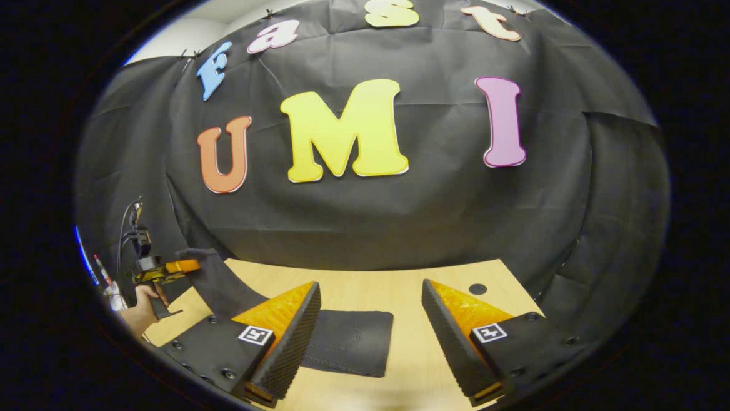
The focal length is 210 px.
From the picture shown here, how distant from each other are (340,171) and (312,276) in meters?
0.449

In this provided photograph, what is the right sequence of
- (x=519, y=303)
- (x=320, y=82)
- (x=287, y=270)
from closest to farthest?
(x=519, y=303) < (x=320, y=82) < (x=287, y=270)

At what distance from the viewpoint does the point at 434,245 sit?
65.8cm

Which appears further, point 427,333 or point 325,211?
point 325,211

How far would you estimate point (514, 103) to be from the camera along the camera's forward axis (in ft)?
1.495

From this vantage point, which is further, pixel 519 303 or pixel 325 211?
pixel 325 211

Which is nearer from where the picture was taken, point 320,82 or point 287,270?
point 320,82

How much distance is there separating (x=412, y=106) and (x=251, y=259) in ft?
3.073

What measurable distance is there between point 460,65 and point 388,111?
329 mm

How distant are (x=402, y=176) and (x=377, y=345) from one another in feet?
1.744

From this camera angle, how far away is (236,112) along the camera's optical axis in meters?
0.602

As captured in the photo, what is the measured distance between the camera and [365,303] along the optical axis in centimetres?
53.3

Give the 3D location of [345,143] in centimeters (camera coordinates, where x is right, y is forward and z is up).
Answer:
(-6.0, 59.6, 21.6)

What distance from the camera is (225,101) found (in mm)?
590

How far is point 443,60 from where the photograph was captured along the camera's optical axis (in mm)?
467

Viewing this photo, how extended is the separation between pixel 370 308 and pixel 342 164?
1.625 feet

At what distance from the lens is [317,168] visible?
63.1 cm

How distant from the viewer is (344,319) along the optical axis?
0.444m

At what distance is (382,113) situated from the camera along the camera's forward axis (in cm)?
55.4

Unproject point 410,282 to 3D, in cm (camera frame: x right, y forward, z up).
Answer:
(14.7, 61.0, -28.7)

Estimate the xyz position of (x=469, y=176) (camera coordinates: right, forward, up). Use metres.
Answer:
(0.327, 0.571, 0.104)

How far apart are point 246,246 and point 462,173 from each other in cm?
90.2

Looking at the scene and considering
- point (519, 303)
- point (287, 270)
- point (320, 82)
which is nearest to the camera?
point (519, 303)
